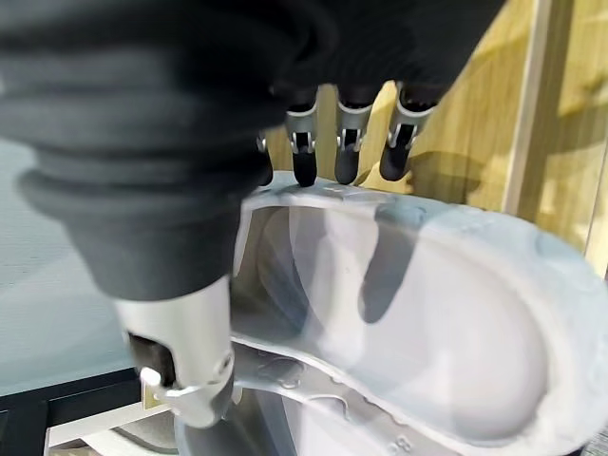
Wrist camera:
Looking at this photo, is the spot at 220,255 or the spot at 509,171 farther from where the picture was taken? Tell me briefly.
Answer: Looks like the spot at 509,171.
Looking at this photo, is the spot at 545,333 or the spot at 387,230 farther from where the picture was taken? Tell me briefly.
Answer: Looks like the spot at 387,230.
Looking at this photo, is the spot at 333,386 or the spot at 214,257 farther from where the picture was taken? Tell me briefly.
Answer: Looks like the spot at 333,386.
